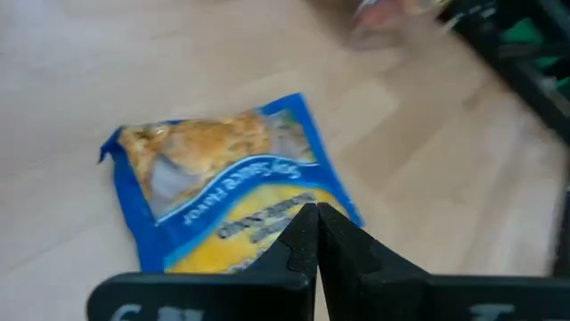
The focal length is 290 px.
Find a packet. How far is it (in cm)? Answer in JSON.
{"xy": [218, 177], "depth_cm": 16.9}
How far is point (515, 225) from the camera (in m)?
0.335
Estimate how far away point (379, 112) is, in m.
0.319
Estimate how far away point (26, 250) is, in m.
0.141
